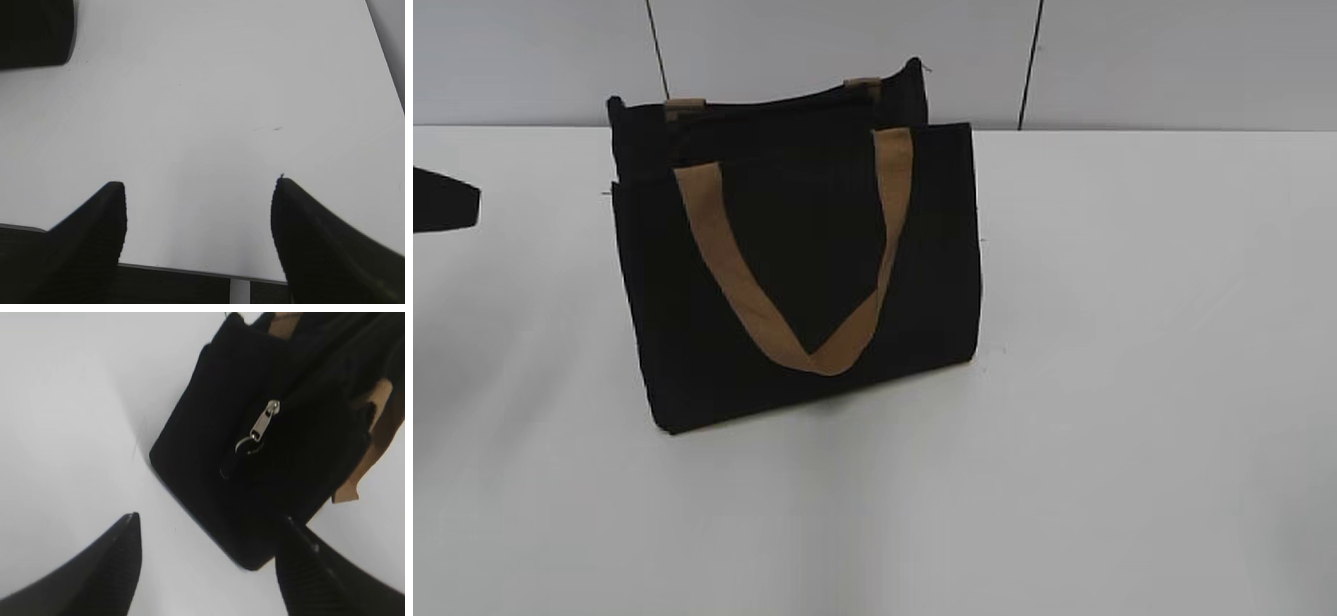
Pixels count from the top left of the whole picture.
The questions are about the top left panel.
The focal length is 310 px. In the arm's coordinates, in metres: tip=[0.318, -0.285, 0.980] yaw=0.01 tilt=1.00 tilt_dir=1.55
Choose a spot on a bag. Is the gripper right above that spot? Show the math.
Bag: at (31, 31)
Going straight down, the gripper lands at: (187, 283)
Error right in the image ≈ -0.190 m
Error up in the image ≈ 0.272 m
Image right, in the arm's axes = (cos(yaw), sin(yaw)) = (cos(0.01), sin(0.01)) = (1.000, 0.010)
Image up, in the arm's axes = (-sin(yaw), cos(yaw)) = (-0.010, 1.000)
Move = error right × image right + error up × image up = -0.190 × (1.000, 0.010) + 0.272 × (-0.010, 1.000) = (-0.193, 0.270) m
Goal = tip + move = (0.318, -0.285) + (-0.193, 0.270) = (0.125, -0.015) m
Length of the move = √((-0.193)² + 0.270²) = 0.332 m
Lined up (within 0.02 m)? 0.332 ≥ 0.02, so no
